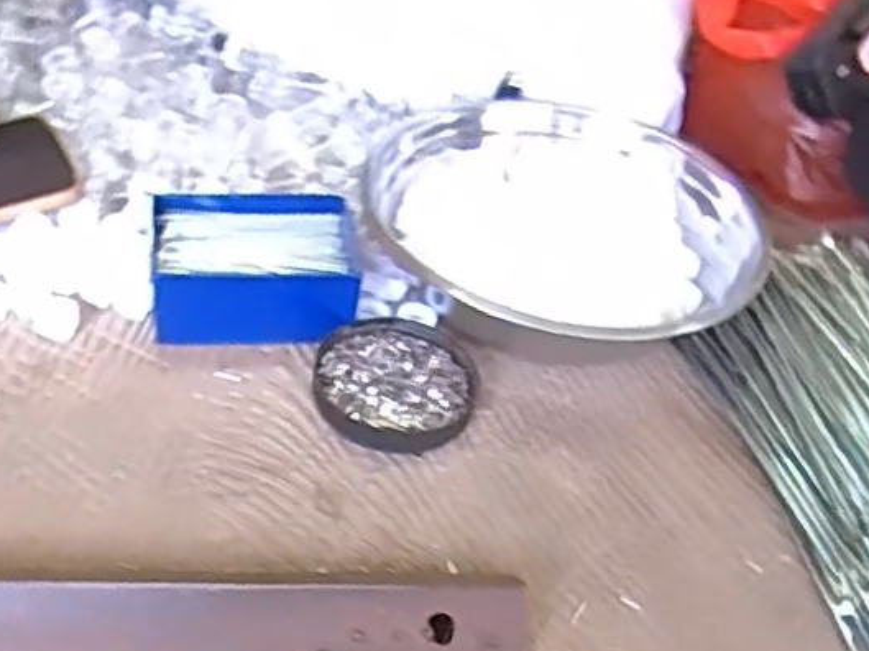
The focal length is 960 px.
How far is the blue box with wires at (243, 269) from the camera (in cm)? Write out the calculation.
Opposite edges: (150, 272), (359, 272)
Physical span ≈ 11.6 cm
Span in pixels = 359 - 150 = 209 px
Depth = focal length * physical span / span in pixels = 960 * 11.6 / 209 = 53.3 cm
